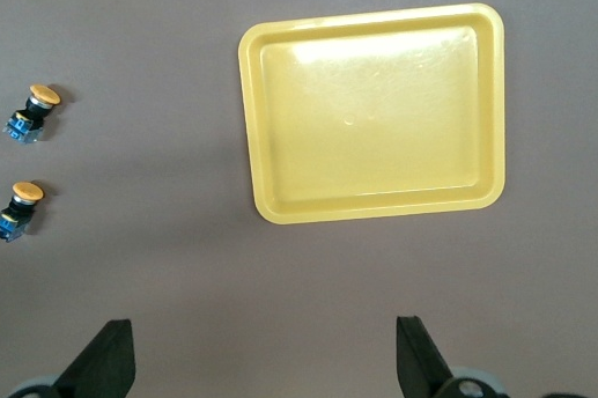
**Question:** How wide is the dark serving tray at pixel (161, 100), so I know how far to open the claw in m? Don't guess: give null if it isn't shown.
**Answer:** null

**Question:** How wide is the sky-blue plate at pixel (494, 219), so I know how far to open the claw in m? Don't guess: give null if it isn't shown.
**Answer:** null

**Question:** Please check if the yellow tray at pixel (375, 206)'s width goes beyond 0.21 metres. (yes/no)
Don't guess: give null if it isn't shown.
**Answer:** Yes

